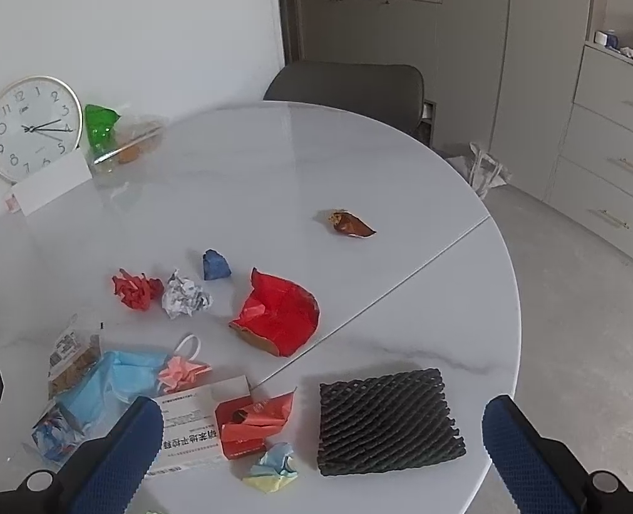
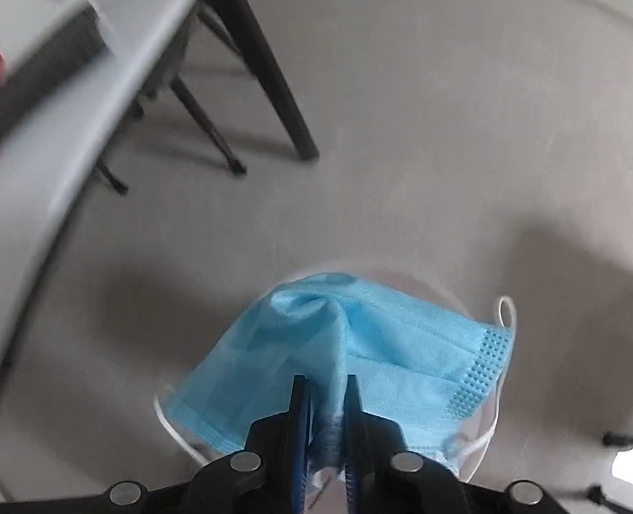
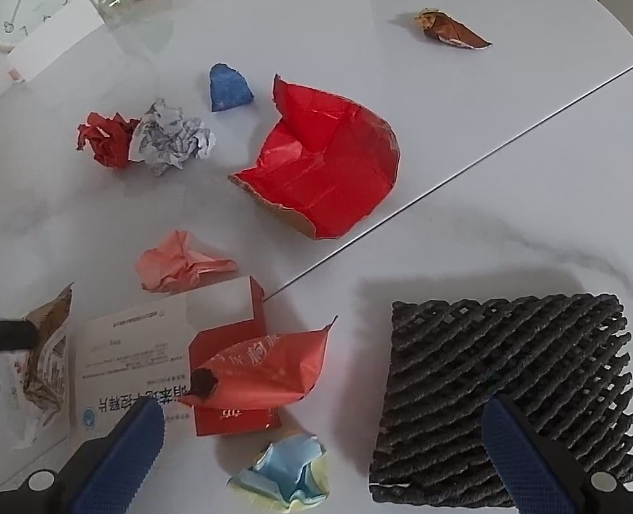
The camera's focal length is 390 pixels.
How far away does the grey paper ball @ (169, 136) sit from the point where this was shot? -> 250 mm
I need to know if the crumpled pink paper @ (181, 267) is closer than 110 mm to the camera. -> no
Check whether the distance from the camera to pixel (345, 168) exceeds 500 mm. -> no
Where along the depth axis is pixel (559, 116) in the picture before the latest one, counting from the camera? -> 981 mm
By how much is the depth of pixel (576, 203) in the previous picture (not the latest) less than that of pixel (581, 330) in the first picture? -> 388 mm
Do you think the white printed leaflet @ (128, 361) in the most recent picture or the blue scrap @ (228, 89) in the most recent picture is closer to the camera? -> the white printed leaflet
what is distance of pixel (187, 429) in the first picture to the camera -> 329 mm
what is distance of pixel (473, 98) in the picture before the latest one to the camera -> 1046 mm
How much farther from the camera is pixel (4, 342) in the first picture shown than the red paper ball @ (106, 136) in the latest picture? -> 160 mm
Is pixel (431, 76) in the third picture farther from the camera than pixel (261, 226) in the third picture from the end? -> no
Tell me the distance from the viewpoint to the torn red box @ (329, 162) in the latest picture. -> 243 mm
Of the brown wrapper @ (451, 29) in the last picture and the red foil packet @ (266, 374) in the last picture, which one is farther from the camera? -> the brown wrapper
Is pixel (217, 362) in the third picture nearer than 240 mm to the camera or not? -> yes
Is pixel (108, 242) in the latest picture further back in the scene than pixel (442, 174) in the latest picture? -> yes
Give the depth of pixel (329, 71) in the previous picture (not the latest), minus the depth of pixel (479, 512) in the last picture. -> 1031 mm
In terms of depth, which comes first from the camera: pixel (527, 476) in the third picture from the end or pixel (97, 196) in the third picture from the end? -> pixel (527, 476) in the third picture from the end
